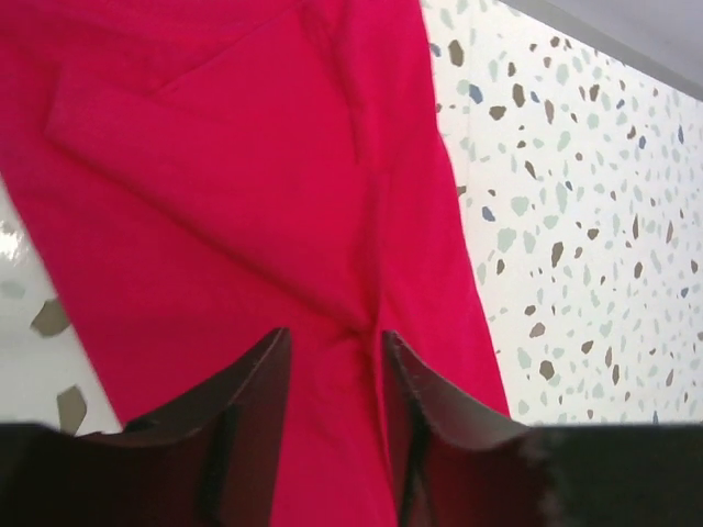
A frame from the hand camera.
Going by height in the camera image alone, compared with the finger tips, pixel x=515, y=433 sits lower.
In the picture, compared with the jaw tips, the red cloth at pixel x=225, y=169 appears higher.
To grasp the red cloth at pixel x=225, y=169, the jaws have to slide left.
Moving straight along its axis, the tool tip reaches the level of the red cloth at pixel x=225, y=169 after 107 mm.
